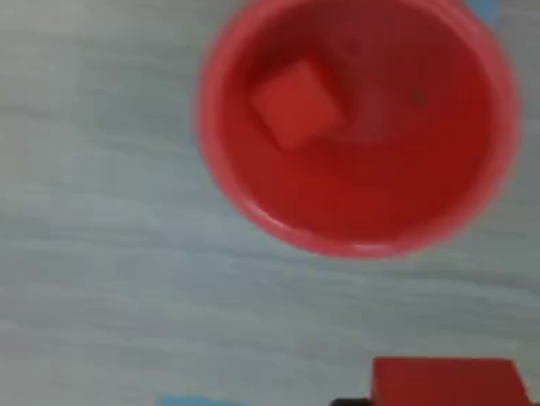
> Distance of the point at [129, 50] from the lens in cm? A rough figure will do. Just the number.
32
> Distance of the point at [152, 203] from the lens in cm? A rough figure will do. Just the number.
36
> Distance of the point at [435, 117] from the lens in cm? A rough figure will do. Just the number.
31
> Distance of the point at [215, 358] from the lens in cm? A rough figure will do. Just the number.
40
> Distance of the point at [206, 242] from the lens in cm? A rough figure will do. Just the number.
37
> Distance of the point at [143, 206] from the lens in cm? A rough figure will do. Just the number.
36
